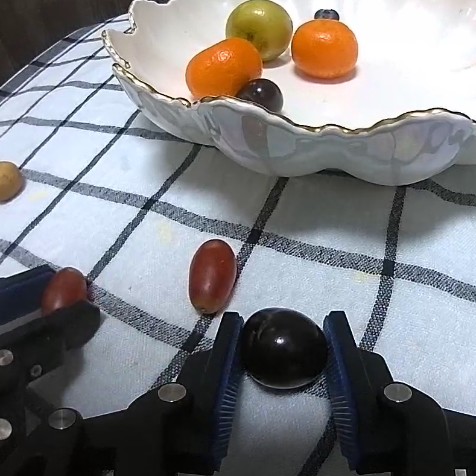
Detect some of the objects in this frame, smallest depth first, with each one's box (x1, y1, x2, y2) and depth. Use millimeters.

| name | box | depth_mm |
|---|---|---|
| blueberry | [240, 308, 328, 390] | 103 |
| red grape | [189, 240, 236, 314] | 136 |
| blueberry | [236, 78, 284, 113] | 186 |

